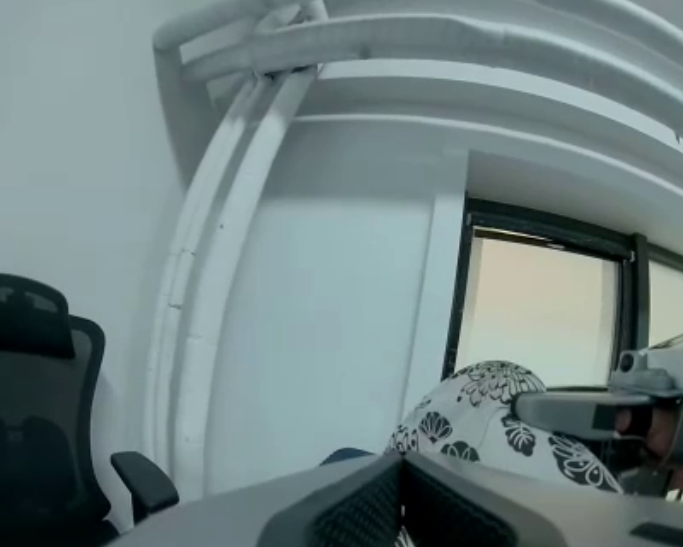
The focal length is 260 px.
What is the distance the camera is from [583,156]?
0.71 m

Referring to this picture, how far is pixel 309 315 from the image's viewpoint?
836 mm

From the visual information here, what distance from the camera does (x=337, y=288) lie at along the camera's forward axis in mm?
834

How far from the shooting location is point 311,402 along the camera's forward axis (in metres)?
0.75

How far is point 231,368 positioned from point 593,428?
3.253 ft

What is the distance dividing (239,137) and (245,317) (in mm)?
619

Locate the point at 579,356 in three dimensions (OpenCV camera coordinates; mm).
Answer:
(1042, 329, 792)

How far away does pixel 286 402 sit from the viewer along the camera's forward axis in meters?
0.78

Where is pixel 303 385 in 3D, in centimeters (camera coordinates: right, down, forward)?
(-13.2, 35.0, 77.7)

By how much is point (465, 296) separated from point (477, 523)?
1089mm

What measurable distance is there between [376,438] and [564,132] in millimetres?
1347

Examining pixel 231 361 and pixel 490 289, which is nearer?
pixel 231 361

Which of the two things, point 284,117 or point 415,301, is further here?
point 284,117

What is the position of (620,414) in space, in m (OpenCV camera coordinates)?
(0.186, 0.088, 0.092)

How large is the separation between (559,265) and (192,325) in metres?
1.43

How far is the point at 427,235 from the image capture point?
79.4 centimetres

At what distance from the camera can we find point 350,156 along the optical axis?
972mm

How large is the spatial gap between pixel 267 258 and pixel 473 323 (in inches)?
34.13

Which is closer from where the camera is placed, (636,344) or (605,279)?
(636,344)

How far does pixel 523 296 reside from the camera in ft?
3.11

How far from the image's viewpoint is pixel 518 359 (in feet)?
2.89
